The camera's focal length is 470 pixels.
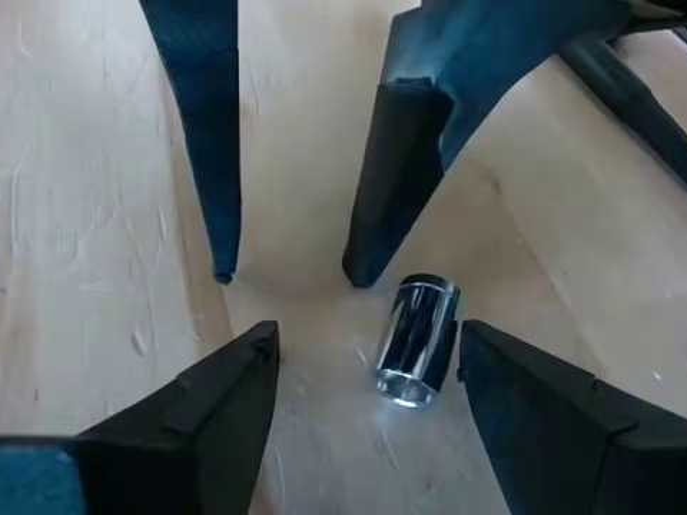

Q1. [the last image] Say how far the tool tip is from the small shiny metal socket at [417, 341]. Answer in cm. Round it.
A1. 1 cm

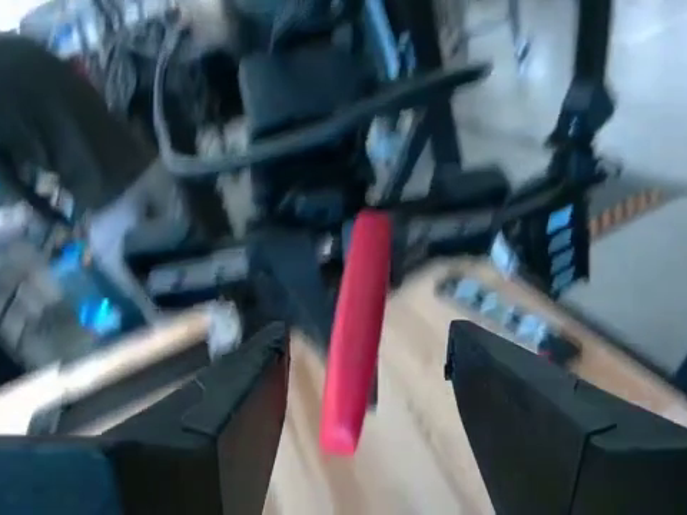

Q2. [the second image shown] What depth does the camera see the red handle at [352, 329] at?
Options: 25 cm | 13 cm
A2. 13 cm

